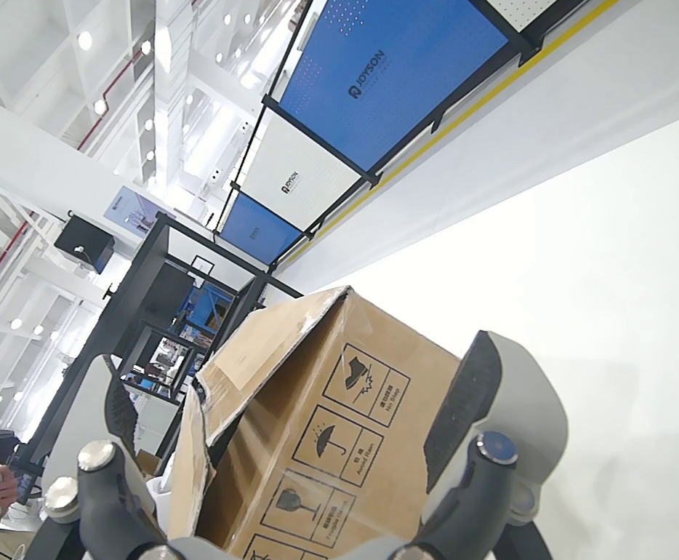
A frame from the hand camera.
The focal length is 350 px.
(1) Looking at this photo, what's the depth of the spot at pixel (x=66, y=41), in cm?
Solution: It's roughly 383.4 cm from the lens.
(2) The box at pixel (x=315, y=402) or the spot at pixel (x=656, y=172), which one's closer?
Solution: The box at pixel (x=315, y=402).
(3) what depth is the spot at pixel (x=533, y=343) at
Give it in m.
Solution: The spot at pixel (x=533, y=343) sits about 0.276 m away.
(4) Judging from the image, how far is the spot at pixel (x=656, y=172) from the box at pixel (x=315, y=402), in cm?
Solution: About 29.2 cm.
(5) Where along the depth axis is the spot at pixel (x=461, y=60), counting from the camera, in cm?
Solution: About 223.9 cm from the camera.
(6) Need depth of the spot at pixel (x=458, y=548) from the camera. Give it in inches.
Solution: 2.3 in, roughly.
